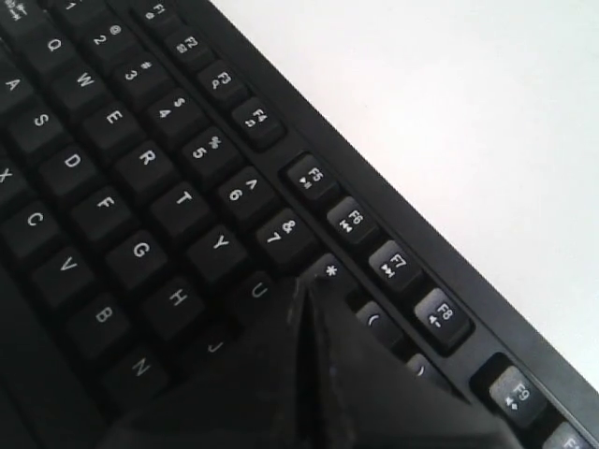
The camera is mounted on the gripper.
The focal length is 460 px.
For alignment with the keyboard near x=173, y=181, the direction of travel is left.
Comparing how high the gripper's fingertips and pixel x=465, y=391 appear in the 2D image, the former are higher.
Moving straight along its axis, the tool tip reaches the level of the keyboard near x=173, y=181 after 0.041 meters.
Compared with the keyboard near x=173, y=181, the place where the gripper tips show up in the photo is lower.
